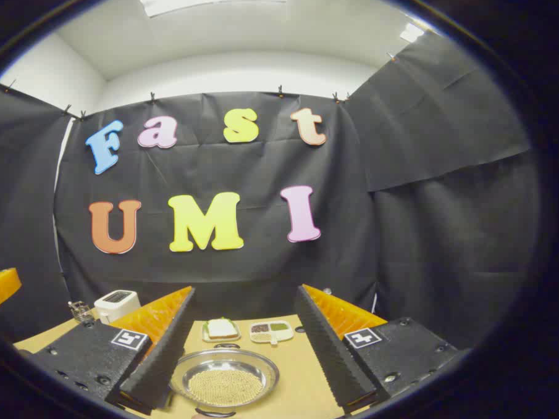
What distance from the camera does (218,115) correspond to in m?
1.035

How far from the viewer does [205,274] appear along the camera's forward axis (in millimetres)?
858

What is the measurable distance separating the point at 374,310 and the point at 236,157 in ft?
4.278

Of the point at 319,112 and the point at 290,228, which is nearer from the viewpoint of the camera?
the point at 290,228

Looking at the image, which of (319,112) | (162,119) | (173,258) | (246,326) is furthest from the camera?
(319,112)

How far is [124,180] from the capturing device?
31.26 inches

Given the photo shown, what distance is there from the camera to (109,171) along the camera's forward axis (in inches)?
29.32

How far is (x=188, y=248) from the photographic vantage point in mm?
864

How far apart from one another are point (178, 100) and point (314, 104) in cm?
89.7

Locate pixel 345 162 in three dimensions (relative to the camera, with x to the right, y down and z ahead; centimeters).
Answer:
(39.7, -30.7, 109.8)

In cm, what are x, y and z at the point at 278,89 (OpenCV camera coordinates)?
(4.0, -101.5, 123.4)

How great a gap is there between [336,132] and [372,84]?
47.3cm

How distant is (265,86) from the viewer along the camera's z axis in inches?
48.26

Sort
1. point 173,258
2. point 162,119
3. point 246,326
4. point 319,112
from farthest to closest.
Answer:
point 319,112, point 162,119, point 173,258, point 246,326

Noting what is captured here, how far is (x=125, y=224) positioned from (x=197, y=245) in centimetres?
39.7

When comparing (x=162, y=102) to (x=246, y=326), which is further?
(x=162, y=102)

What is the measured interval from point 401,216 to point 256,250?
74.4 cm

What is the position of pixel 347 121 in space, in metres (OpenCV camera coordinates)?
(0.475, -0.646, 1.147)

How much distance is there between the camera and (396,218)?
87.0 centimetres

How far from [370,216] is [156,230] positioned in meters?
1.139

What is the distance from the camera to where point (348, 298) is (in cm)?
96.3

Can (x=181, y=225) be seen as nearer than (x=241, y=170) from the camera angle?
Yes

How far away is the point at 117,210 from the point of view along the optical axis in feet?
2.456
